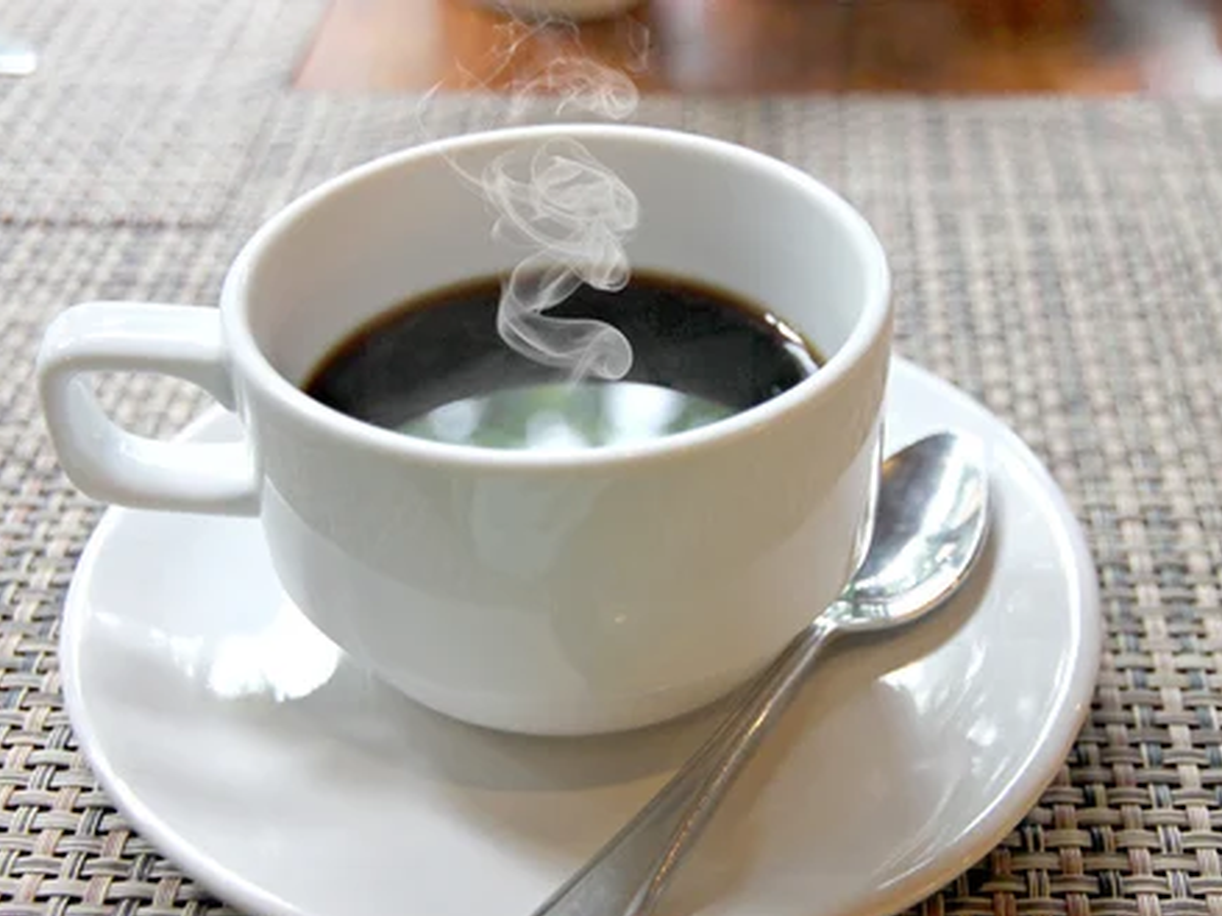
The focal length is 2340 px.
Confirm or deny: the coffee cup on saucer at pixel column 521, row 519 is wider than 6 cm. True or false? True.
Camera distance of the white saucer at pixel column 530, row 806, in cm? 30.9 cm.
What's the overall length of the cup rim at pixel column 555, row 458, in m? 0.086 m.
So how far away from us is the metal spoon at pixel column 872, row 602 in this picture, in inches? 13.4 in.
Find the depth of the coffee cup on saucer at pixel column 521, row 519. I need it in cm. 28.6 cm.
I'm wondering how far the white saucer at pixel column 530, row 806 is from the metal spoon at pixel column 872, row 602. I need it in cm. 6.3 cm.
